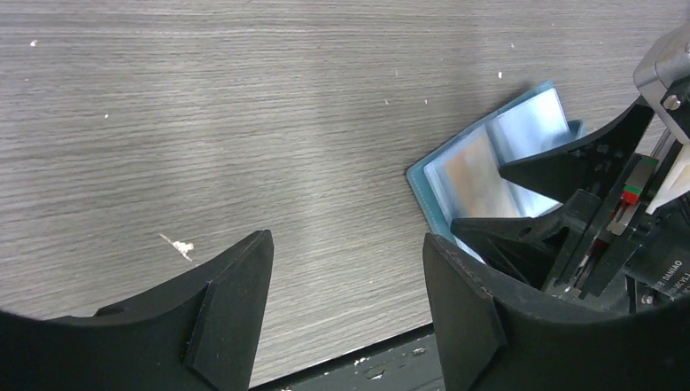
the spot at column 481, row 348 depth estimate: 3 in
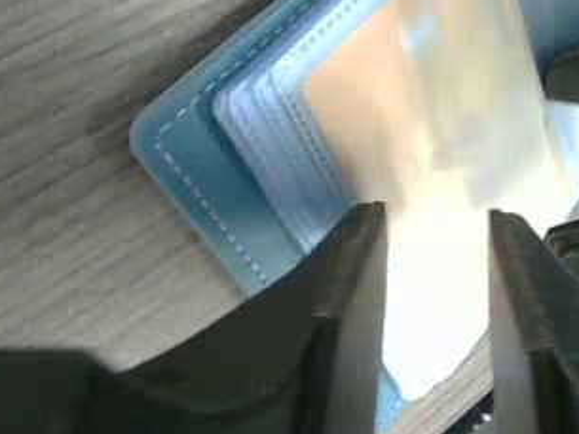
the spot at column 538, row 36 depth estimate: 7 in
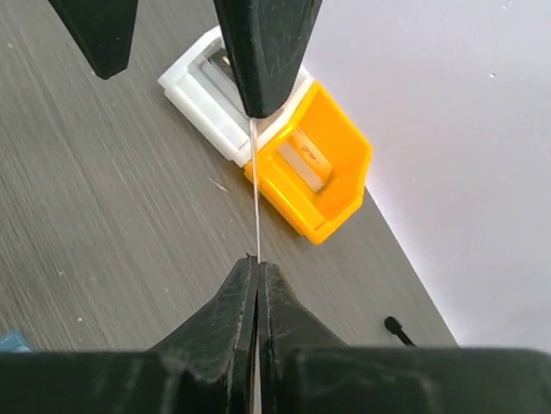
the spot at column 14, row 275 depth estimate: 12 in
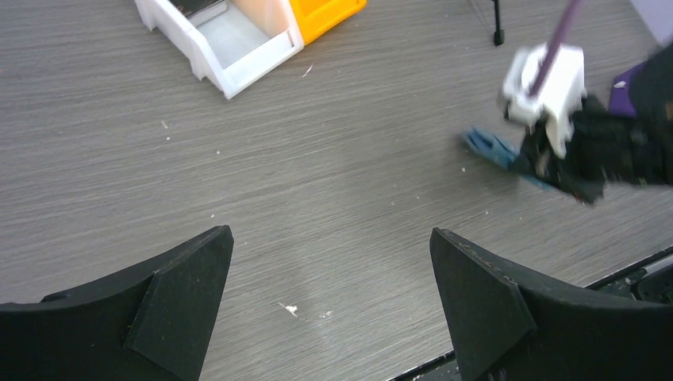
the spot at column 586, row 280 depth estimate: 17 in
